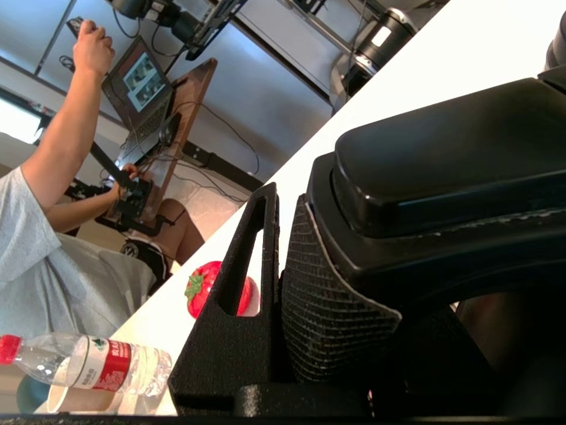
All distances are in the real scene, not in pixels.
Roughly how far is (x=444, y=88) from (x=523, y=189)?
35.6 cm

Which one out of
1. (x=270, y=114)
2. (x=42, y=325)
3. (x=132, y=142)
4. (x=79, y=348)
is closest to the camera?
(x=79, y=348)

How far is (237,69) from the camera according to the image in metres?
1.627

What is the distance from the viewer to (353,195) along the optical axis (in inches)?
2.47

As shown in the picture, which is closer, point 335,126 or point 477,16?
point 477,16

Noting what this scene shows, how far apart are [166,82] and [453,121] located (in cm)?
135.7

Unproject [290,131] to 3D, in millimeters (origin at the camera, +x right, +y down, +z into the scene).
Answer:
(39, -399, 1900)

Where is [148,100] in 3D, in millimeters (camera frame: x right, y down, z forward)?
(-480, -401, 1362)

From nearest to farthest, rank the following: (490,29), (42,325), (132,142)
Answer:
(490,29) → (42,325) → (132,142)

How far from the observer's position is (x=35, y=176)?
799mm

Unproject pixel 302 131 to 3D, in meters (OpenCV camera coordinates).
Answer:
(0.098, -0.401, 1.910)

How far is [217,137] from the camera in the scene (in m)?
1.745

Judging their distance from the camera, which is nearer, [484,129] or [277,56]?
[484,129]

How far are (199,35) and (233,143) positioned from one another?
652 millimetres

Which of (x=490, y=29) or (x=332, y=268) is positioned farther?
(x=490, y=29)

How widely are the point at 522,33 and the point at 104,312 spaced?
1.019 metres

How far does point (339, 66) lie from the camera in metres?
1.570

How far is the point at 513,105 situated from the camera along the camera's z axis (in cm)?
7.0

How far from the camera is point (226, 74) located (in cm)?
163.4

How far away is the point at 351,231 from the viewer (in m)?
0.064

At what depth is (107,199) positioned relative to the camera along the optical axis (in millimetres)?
1196

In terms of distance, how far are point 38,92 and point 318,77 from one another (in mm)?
1174

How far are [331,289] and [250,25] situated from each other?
5.440ft
